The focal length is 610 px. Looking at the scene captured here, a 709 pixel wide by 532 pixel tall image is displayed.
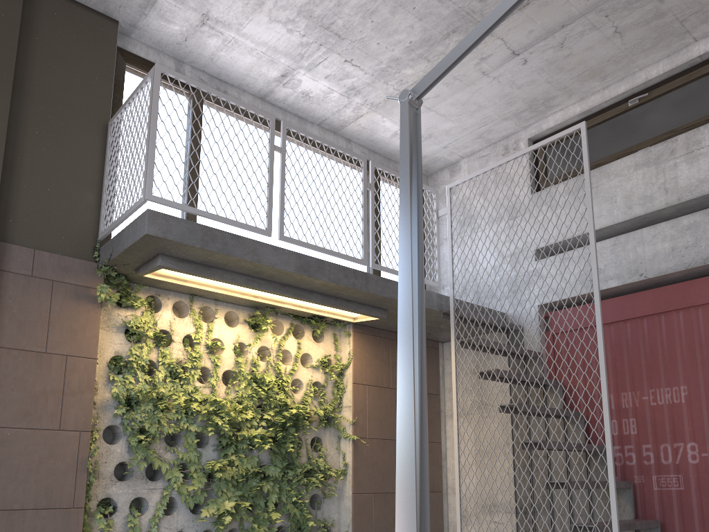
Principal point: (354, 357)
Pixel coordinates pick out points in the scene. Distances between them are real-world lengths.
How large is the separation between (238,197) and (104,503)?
2.77 metres

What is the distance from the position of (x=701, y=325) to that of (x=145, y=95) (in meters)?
4.41

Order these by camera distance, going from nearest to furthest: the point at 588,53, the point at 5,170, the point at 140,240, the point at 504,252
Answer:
the point at 140,240, the point at 5,170, the point at 588,53, the point at 504,252

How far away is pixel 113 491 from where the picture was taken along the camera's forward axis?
14.1 feet

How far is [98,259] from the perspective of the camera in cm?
432

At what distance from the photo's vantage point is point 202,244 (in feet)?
12.8

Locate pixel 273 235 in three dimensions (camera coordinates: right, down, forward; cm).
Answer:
(-74, -112, 558)

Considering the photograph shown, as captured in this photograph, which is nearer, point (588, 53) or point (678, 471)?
point (678, 471)

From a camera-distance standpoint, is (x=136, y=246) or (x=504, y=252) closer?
(x=136, y=246)

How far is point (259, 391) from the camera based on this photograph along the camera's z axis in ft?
16.8

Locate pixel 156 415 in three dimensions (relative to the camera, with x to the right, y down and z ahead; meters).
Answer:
(-1.46, 0.43, 4.47)

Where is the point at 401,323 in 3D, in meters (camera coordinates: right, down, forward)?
(0.12, -0.09, 1.62)

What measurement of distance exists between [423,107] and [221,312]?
2786mm

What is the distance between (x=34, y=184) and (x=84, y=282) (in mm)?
727

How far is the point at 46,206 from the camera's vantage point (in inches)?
164

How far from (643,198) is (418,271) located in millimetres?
4258

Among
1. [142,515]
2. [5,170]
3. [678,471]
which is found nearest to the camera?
[5,170]

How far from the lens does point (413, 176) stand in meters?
1.72

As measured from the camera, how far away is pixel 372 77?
5382 millimetres

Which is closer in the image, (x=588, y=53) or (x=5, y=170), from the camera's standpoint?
(x=5, y=170)

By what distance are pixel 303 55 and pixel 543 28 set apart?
195 cm

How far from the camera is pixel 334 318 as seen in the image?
5633mm

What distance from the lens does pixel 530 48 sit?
502cm
